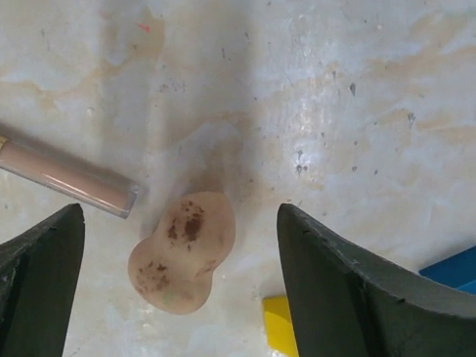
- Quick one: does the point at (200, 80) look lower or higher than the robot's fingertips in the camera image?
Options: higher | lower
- higher
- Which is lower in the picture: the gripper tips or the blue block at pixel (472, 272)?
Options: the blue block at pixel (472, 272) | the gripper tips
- the blue block at pixel (472, 272)
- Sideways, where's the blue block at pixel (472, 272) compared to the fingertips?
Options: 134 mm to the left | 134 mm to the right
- 134 mm to the right
